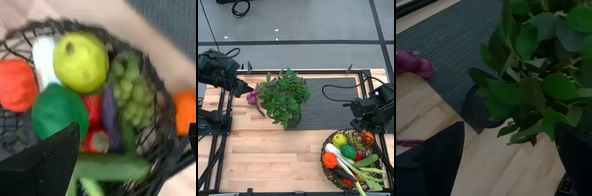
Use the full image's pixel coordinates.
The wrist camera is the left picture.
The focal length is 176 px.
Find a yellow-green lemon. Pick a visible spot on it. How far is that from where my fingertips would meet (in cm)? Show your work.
Where the fingertips would meet: pixel (137, 129), depth ~ 10.9 cm
Yellow-green lemon: pixel (80, 61), depth ~ 20.3 cm
Forward = object depth - fingertip depth = 20.3 - 10.9 = 9.4 cm
Right of the fingertips ~ -5.7 cm
Down from the fingertips ~ -6.2 cm
Straight-line distance = sqrt(forward**2 + right**2 + down**2) = sqrt(9.4**2 + (-5.7)**2 + (-6.2)**2) = 12.6 cm
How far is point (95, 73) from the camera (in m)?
0.210
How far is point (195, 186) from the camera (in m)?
0.399
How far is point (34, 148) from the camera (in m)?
0.069
